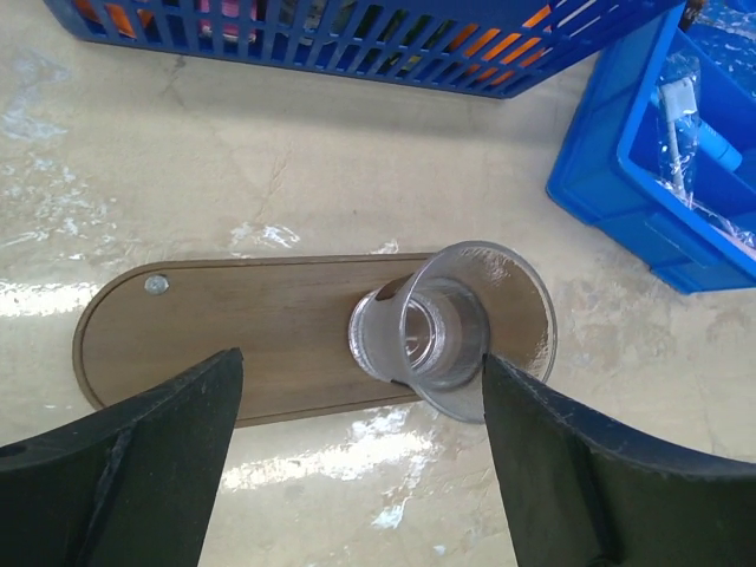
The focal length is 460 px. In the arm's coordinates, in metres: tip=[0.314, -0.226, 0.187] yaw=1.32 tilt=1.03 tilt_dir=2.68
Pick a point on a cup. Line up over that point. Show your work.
Cup: pixel (423, 331)
Going straight down, the gripper lands at: (292, 362)
Gap right in the image ≈ 0.087 m
Gap up in the image ≈ 0.020 m
Image right, in the arm's axes = (cos(yaw), sin(yaw)) = (cos(1.32), sin(1.32)) = (0.248, 0.969)
Image up, in the arm's axes = (-sin(yaw), cos(yaw)) = (-0.969, 0.248)
Move = gap right * image right + gap up * image up = 0.087 * (0.248, 0.969) + 0.020 * (-0.969, 0.248) = (0.002, 0.089) m
Target = tip + move = (0.314, -0.226) + (0.002, 0.089) = (0.316, -0.137) m
Length of the move = sqrt(0.002^2 + 0.089^2) = 0.089 m
Lined up already (within 0.02 m)? 0.089 >= 0.02, so no
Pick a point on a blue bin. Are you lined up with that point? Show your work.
Blue bin: pixel (603, 182)
Going straight down, the gripper lands at: (292, 362)
Gap right in the image ≈ 0.226 m
Gap up in the image ≈ 0.135 m
Image right, in the arm's axes = (cos(yaw), sin(yaw)) = (cos(1.32), sin(1.32)) = (0.248, 0.969)
Image up, in the arm's axes = (-sin(yaw), cos(yaw)) = (-0.969, 0.248)
Move = gap right * image right + gap up * image up = 0.226 * (0.248, 0.969) + 0.135 * (-0.969, 0.248) = (-0.075, 0.252) m
Target = tip + move = (0.314, -0.226) + (-0.075, 0.252) = (0.239, 0.026) m
Length of the move = sqrt((-0.075)^2 + 0.252^2) = 0.263 m
Lined up (within 0.02 m)? 0.263 >= 0.02, so no
